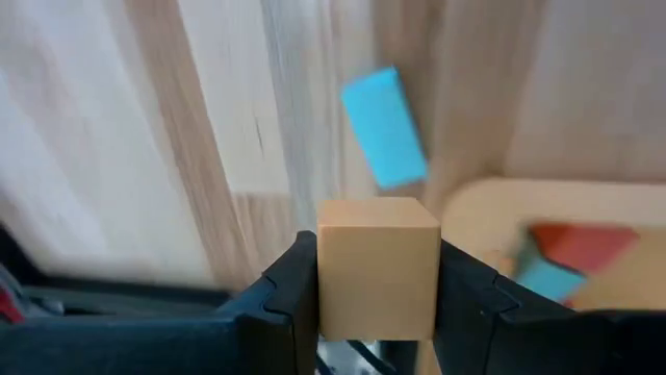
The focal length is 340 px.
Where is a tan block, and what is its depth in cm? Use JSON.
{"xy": [378, 235], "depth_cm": 7.7}
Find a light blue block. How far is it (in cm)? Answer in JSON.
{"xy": [373, 95], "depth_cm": 16.5}
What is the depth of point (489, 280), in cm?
7.1
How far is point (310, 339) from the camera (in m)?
0.077
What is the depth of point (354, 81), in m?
0.179
